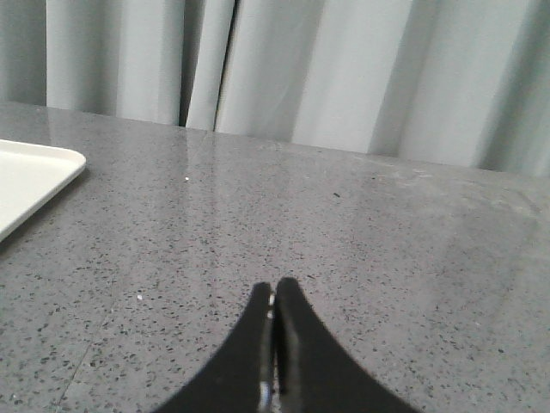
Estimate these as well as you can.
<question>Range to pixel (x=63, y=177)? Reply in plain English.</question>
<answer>Measured from the camera, pixel (x=63, y=177) is 38.8 centimetres away.</answer>
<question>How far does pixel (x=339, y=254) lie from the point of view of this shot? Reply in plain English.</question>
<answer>The distance from the camera to pixel (x=339, y=254) is 34.3 centimetres.</answer>
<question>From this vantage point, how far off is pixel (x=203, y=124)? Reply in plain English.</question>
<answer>Pixel (x=203, y=124) sits 62.2 centimetres from the camera.</answer>
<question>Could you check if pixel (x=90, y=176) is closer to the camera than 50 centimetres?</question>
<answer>Yep</answer>
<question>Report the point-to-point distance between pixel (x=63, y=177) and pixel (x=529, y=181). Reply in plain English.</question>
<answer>Measured point to point, pixel (x=63, y=177) and pixel (x=529, y=181) are 62.3 centimetres apart.</answer>
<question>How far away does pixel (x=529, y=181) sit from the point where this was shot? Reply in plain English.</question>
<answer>The distance between the lens and pixel (x=529, y=181) is 63.4 centimetres.</answer>
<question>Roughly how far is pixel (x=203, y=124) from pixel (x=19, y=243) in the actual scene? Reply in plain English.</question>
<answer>The distance from pixel (x=203, y=124) to pixel (x=19, y=243) is 36.8 centimetres.</answer>
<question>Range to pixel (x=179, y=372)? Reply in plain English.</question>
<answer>As far as I can tell, pixel (x=179, y=372) is 20.9 centimetres from the camera.</answer>
